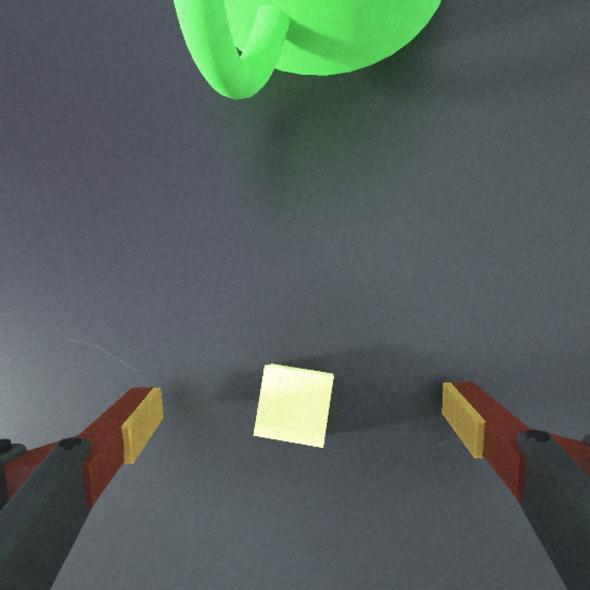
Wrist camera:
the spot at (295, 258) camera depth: 6.4 inches
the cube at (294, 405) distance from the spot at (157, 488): 2.3 inches
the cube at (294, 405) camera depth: 5.4 inches
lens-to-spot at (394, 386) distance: 6.1 inches
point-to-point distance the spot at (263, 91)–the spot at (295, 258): 2.4 inches
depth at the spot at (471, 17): 6.6 inches
